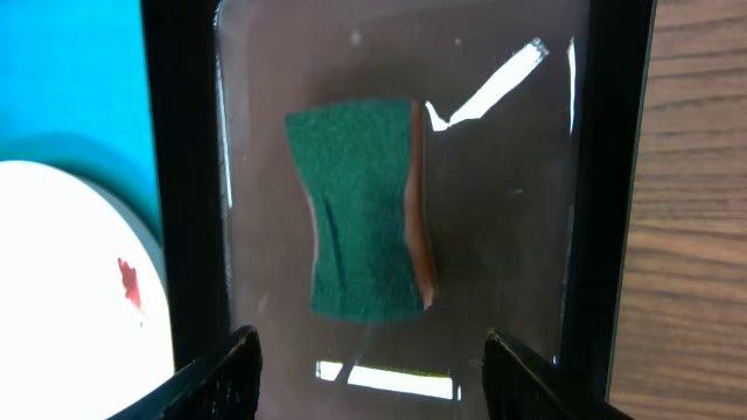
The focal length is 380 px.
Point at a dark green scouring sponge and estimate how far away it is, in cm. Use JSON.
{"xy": [348, 138], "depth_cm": 15.2}
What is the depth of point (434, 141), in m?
0.17
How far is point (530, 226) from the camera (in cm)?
16.8
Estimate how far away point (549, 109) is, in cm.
15.9
